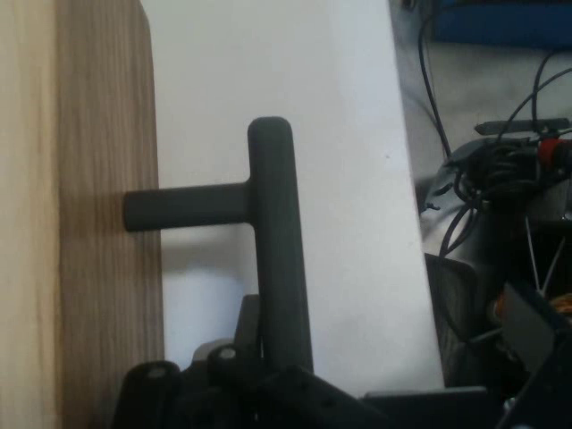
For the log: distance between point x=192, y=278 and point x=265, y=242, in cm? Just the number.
9.3

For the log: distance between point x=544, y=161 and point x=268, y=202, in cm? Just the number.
52.2

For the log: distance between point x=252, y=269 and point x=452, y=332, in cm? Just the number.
44.1

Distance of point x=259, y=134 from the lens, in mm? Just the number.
160

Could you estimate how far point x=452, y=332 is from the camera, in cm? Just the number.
61.3

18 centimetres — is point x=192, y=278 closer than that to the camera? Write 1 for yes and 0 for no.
0

